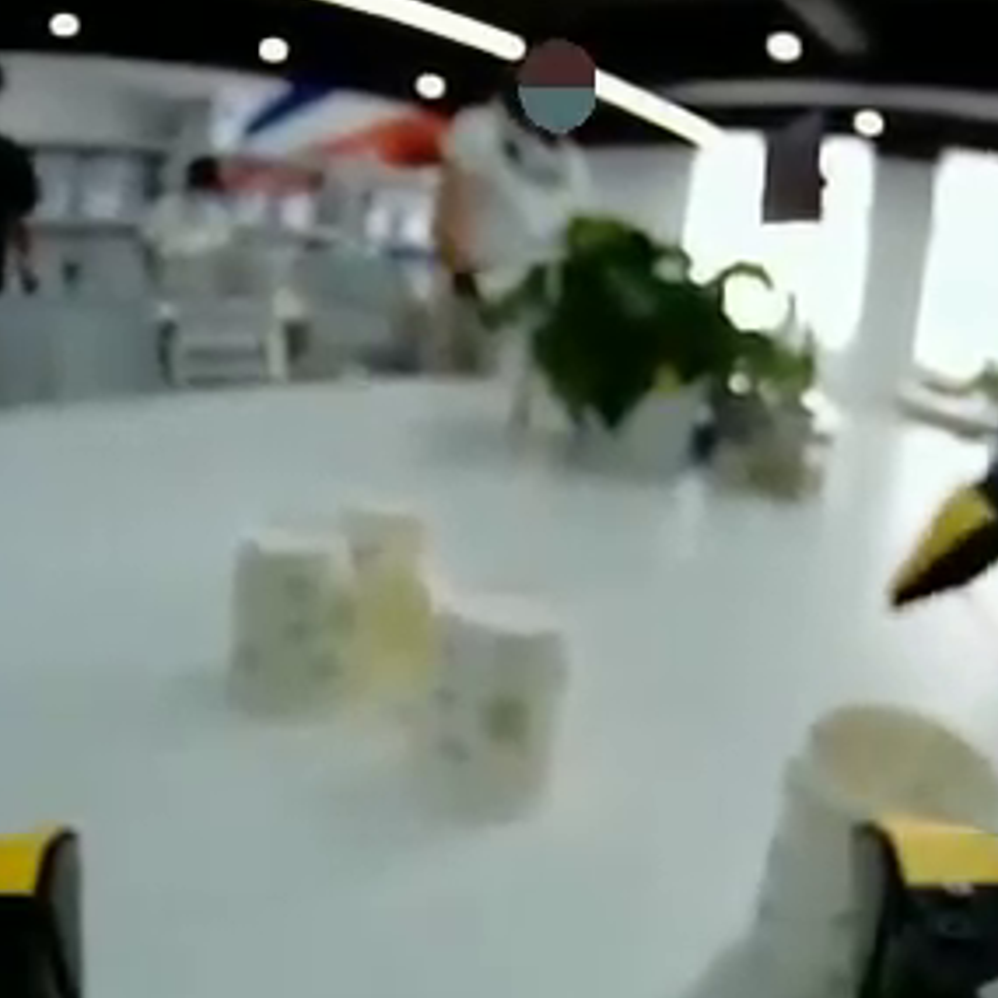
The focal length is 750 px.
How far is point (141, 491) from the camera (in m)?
0.642
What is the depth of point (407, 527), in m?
0.394
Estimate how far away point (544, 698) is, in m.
0.287
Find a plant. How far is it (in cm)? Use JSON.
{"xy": [618, 306], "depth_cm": 78.2}
